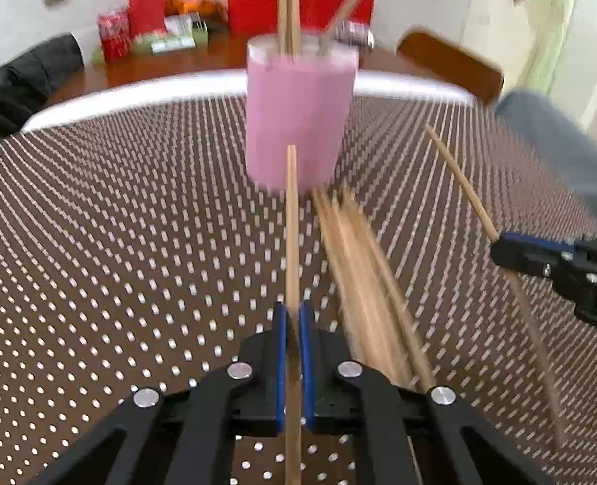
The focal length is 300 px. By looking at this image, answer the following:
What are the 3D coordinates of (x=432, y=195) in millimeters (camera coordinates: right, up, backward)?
(130, 45, -268)

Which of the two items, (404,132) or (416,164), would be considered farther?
(404,132)

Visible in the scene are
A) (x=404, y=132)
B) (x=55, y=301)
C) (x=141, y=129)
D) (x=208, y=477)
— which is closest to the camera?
(x=208, y=477)

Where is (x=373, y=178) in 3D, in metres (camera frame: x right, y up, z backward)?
(0.070, 0.060, -0.272)

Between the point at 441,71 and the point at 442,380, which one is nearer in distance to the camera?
the point at 442,380

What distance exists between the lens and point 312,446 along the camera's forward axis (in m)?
0.129

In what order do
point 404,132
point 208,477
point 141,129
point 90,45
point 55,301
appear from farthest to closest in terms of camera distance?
point 90,45 → point 404,132 → point 141,129 → point 55,301 → point 208,477

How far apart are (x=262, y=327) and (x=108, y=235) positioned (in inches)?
5.36

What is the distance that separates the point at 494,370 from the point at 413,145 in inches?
10.27

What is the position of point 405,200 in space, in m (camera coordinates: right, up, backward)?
(0.096, 0.037, -0.257)

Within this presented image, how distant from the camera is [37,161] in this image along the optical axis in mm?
240

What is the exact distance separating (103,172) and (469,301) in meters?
0.334

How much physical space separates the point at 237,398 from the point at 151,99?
40.0cm

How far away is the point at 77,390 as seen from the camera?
12.3cm

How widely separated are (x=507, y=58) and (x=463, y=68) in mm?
1109

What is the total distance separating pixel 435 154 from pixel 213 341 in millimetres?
309

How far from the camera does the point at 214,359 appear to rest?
0.153m

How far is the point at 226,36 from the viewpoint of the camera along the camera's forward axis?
610mm

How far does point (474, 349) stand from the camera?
0.171 metres

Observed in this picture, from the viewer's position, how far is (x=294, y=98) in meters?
0.180

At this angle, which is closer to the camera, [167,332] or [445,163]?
[167,332]

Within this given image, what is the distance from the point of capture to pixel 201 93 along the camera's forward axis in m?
0.357

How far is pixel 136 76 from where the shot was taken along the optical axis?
0.410 m
